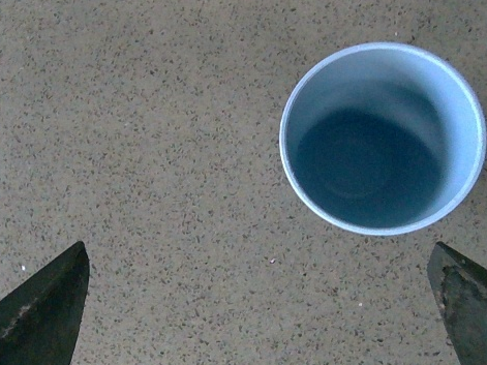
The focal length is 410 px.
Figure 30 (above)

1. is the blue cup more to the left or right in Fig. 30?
right
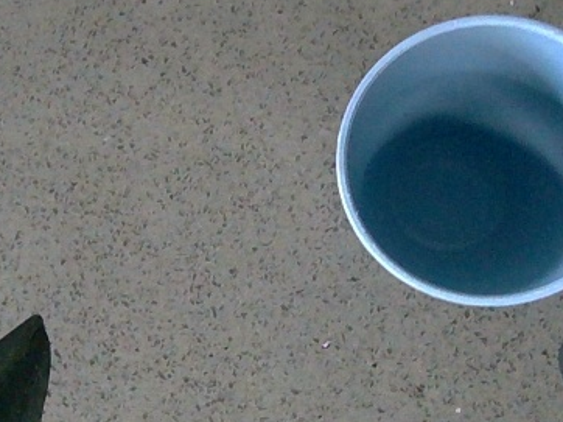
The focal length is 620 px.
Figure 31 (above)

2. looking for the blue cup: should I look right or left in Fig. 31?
right
